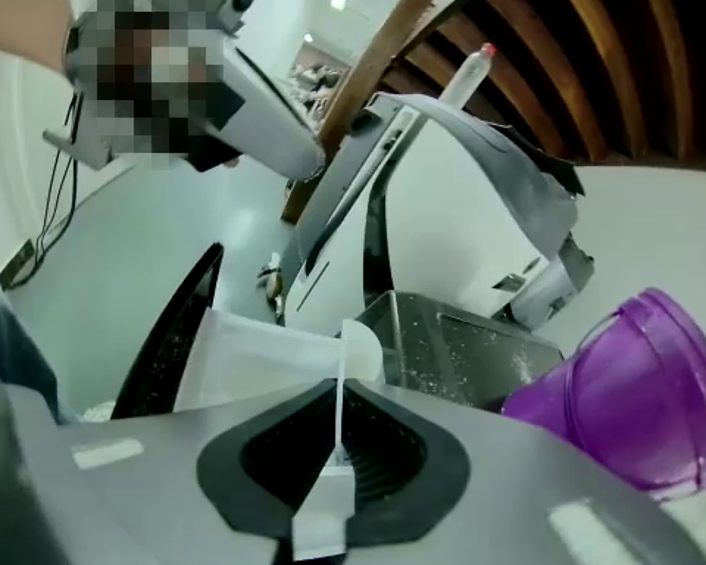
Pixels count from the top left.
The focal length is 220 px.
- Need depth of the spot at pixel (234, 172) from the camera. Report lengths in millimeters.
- About 1825 mm.
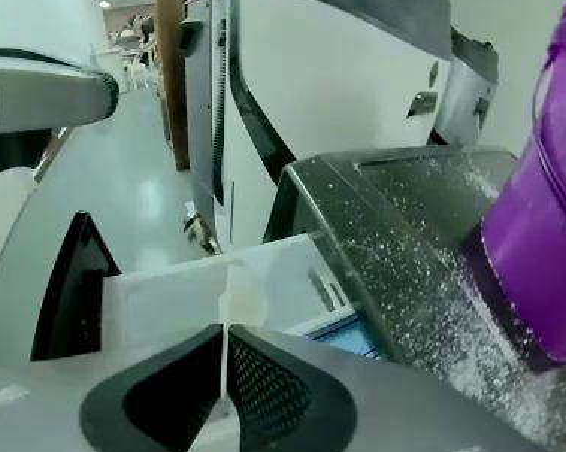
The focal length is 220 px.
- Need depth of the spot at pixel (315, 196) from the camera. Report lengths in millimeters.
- About 144 mm.
